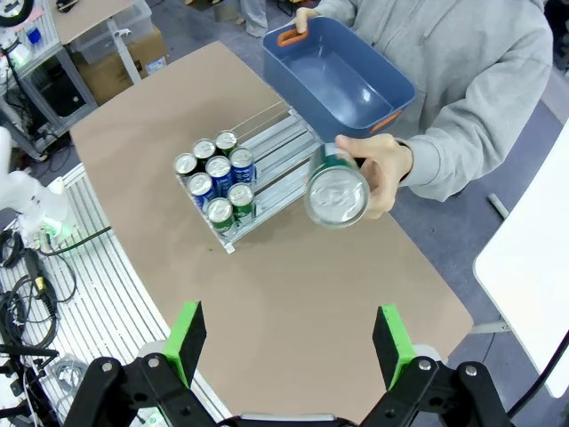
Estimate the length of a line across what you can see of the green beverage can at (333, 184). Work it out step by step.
Real size ≈ 5.2 cm
Edge pixels: (308, 181), (369, 190)
Apparent size = √((369 − 308)² + (190 − 181)²) = 62 px
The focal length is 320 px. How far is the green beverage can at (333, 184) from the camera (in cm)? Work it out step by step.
Distance from the camera = focal length × real size ÷ apparent size = 320 × 5.2 ÷ 62 = 26.8 cm
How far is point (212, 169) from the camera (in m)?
0.655
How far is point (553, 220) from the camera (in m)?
0.809
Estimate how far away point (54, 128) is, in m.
1.637
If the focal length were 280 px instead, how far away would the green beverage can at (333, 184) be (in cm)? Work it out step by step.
Distance from the camera = focal length × real size ÷ apparent size = 280 × 5.2 ÷ 62 = 23.5 cm
